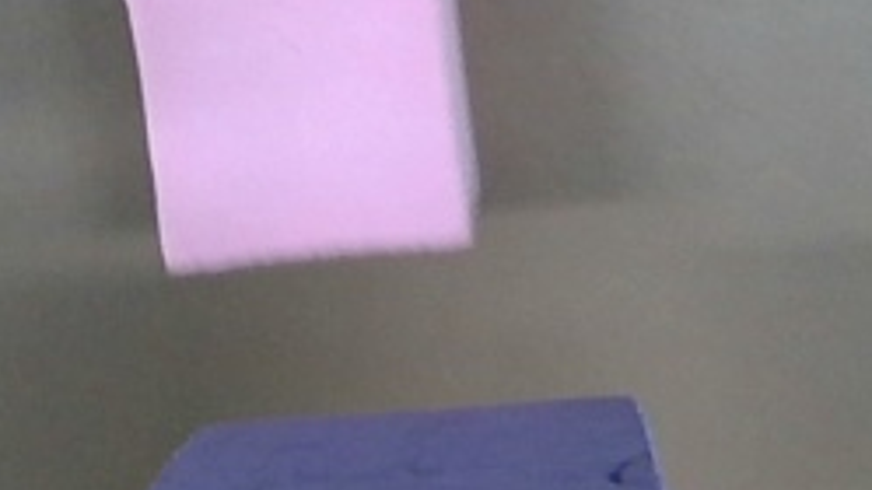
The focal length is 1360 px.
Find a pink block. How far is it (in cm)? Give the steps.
Position in the image: (299, 47)
Opposite edges: (148, 109), (462, 77)
Span in the image = √((462 - 148)² + (109 - 77)²) = 316 px
Physical span ≈ 5.8 cm
Depth = focal length · physical span / span in the image = 1360 · 5.8 / 316 = 25.0 cm
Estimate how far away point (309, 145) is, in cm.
25.0
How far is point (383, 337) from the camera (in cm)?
32.1
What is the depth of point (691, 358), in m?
0.321
